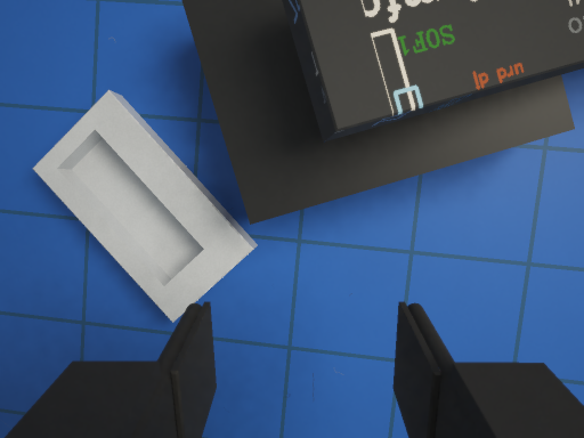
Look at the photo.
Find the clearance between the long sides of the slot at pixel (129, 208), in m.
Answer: 0.021
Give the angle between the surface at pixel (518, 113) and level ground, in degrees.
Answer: 0
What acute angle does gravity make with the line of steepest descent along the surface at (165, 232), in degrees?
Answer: 90
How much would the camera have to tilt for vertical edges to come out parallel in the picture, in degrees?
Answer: 83
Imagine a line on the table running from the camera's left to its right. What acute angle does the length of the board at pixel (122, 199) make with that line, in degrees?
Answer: 48
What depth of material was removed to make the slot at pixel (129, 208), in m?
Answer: 0.009
